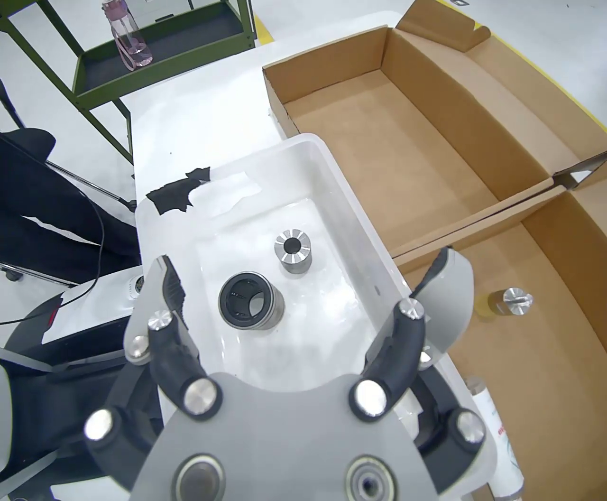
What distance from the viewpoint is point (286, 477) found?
44mm

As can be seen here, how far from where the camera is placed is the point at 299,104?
1.191 ft

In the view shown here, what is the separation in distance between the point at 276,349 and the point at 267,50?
0.54 meters

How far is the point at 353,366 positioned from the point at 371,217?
173mm

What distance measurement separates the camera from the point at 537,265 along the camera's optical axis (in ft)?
0.78

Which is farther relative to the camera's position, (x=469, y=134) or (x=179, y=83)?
(x=179, y=83)

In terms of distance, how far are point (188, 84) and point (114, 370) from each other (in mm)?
679

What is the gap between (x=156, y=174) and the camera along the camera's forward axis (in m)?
0.35

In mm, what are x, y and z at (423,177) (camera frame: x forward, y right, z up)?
(293, 166, 85)

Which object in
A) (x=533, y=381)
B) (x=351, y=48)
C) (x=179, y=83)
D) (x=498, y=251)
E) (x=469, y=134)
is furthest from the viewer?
(x=179, y=83)

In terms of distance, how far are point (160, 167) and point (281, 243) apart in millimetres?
270

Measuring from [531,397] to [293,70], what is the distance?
1.602 feet

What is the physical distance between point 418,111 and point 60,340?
0.88 m

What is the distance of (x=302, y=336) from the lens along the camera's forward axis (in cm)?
25.1

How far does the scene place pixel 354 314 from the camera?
0.823ft

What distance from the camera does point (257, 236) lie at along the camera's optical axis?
0.30 meters

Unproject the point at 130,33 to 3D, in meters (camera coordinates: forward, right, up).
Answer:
(0.693, -0.564, 0.705)

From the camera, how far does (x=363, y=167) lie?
0.31 meters

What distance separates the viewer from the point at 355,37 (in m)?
0.32

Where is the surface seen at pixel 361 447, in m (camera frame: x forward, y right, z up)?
(0.049, 0.015, -0.047)

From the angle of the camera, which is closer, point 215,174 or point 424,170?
point 215,174

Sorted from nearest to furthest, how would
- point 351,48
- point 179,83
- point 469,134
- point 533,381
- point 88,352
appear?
point 533,381 < point 469,134 < point 351,48 < point 179,83 < point 88,352
